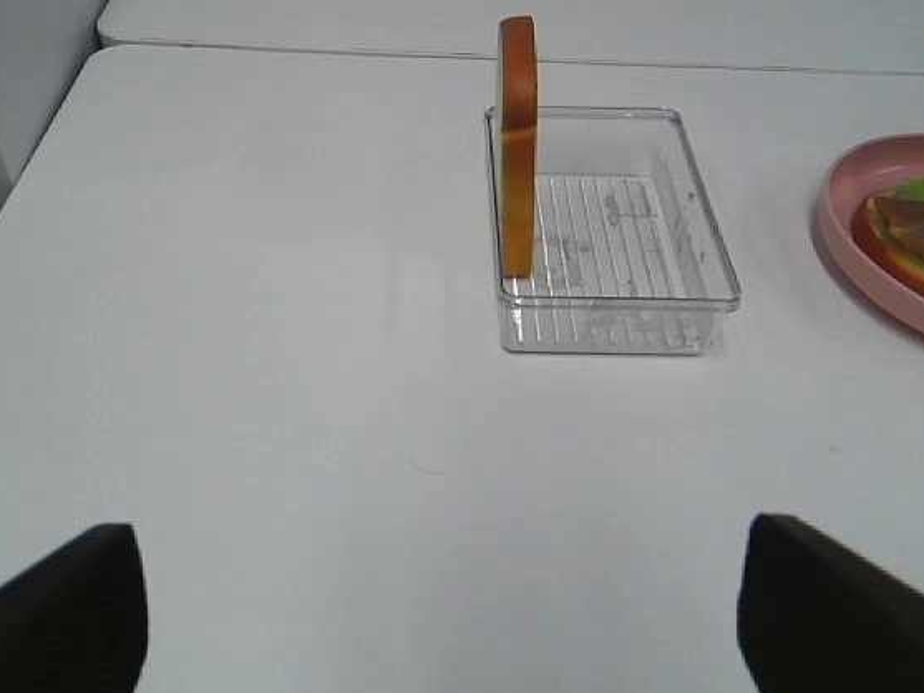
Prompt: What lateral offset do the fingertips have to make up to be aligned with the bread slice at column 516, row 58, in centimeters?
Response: right by 4.7

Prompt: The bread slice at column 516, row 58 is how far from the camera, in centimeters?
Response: 45.2

